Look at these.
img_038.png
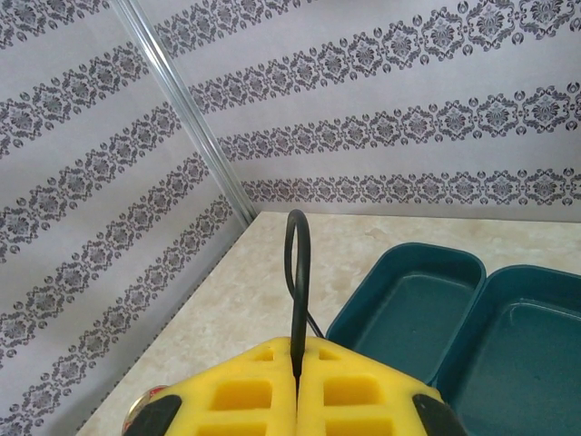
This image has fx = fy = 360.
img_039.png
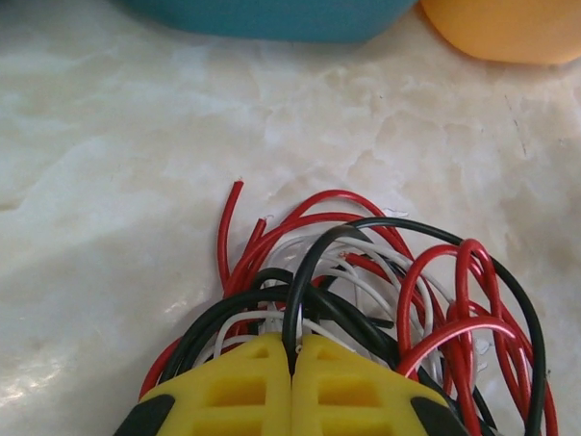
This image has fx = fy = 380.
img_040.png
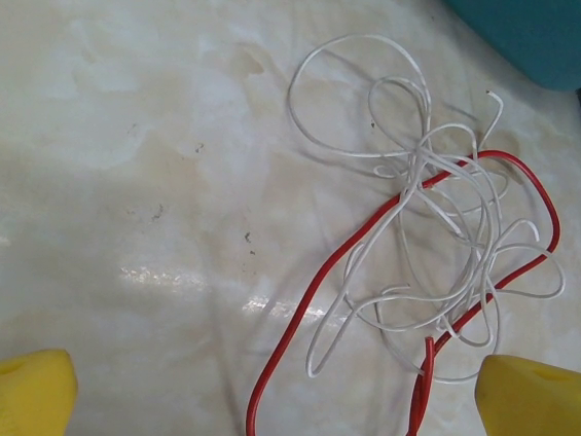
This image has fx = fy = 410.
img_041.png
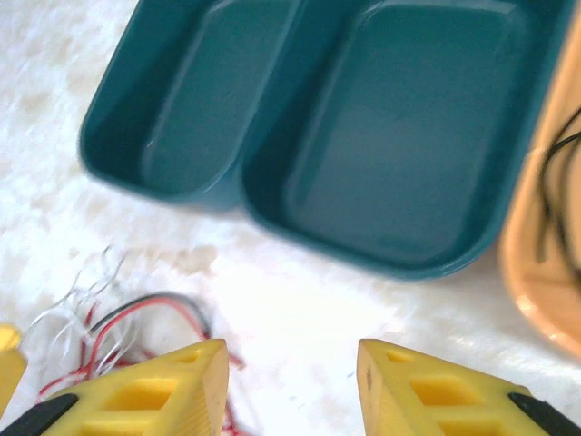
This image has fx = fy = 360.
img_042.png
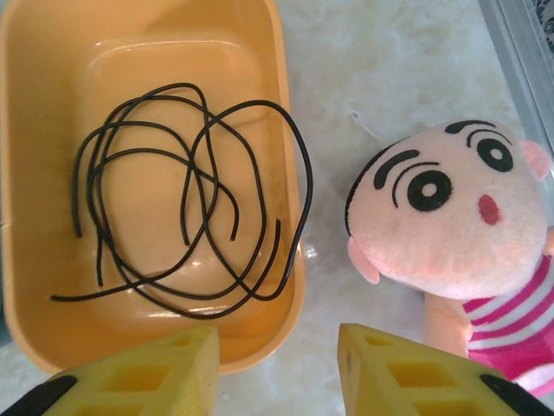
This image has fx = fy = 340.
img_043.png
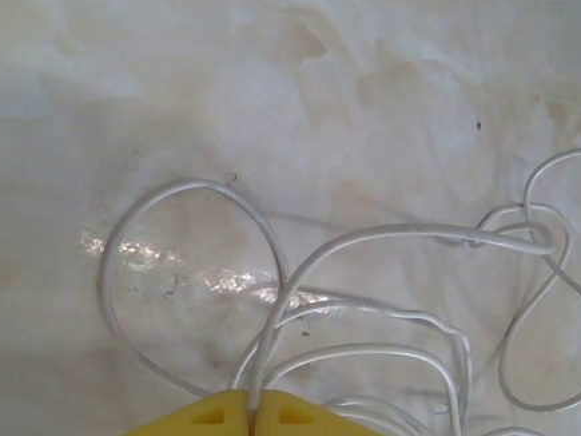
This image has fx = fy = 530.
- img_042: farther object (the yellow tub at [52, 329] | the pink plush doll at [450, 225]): the yellow tub
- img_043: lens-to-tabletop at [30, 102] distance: 4 in
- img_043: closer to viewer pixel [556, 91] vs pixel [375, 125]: pixel [375, 125]
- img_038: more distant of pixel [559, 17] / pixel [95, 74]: pixel [95, 74]
